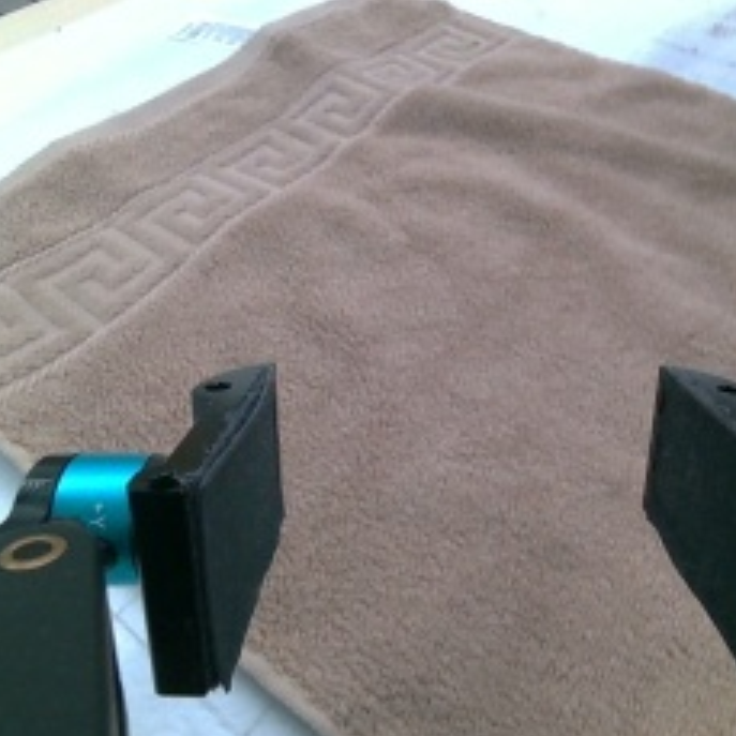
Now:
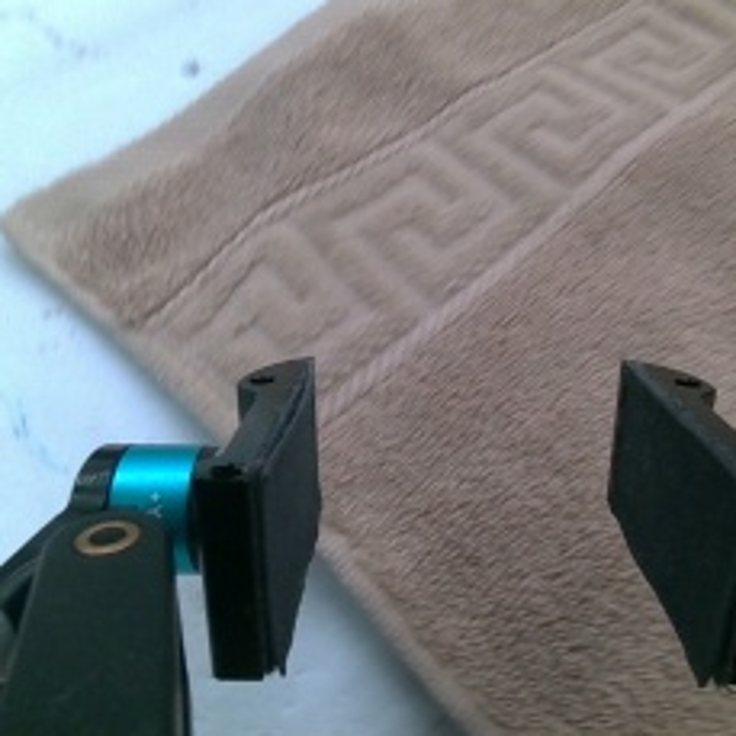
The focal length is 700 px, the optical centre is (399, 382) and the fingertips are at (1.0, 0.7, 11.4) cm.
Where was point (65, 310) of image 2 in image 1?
out of view
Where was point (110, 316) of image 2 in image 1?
out of view
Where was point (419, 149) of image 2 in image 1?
[102, 232]
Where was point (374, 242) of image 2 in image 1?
[65, 291]
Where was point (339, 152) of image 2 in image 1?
[43, 239]
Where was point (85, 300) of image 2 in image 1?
out of view
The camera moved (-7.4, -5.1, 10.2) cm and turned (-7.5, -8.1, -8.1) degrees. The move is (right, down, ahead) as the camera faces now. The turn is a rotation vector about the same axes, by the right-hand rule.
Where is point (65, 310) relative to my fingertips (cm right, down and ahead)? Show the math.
Match in image 1: out of view, so can't triangulate
Depth: about 15.7 cm
Right of the camera = (x - centre x) * depth / focal length = (65 - 399) * 15.7 / 700 = -7.5 cm
Down from the camera = (y - centre y) * depth / focal length = (310 - 382) * 15.7 / 700 = -1.6 cm
Offset = (right, down, depth) - fingertips = (-7.5, -1.6, 15.7) - (1.0, 0.7, 11.4) = (-8.5, -2.3, 4.3) cm
Is that point where the fingertips would close? no
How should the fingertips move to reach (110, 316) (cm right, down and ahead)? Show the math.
Match in image 1: out of view, so can't triangulate
Depth: about 15.6 cm
Right of the camera = (x - centre x) * depth / focal length = (110 - 399) * 15.6 / 700 = -6.4 cm
Down from the camera = (y - centre y) * depth / focal length = (316 - 382) * 15.6 / 700 = -1.5 cm
Offset = (right, down, depth) - fingertips = (-6.4, -1.5, 15.6) - (1.0, 0.7, 11.4) = (-7.4, -2.2, 4.2) cm
Is that point where the fingertips would close? no
